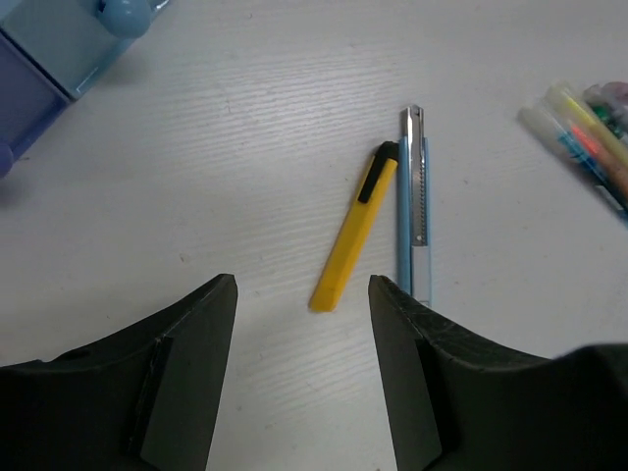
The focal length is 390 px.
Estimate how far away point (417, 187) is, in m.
0.223
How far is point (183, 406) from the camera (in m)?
0.092
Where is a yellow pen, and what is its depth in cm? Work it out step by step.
Position in the image: (365, 206)
Opposite edges: (320, 311), (393, 142)
Size in pixels = √((393 - 320)² + (311 - 142)²) = 184 px
True size ≈ 10.1 cm
Distance from the camera = focal length × true size / size in pixels = 390 × 10.1 / 184 = 21.4 cm
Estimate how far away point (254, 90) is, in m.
0.196
